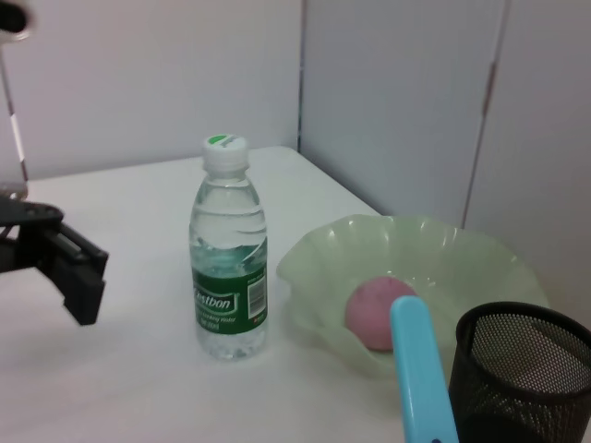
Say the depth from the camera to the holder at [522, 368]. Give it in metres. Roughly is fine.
About 0.36 metres from the camera.

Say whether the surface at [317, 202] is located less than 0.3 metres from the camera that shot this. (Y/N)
N.

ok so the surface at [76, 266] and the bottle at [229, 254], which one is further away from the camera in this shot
It would be the bottle at [229, 254].

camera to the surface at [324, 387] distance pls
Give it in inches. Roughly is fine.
Roughly 17 inches.

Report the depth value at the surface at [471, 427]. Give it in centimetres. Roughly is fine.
Maybe 33 centimetres.

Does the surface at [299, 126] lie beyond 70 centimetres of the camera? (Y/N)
Y.

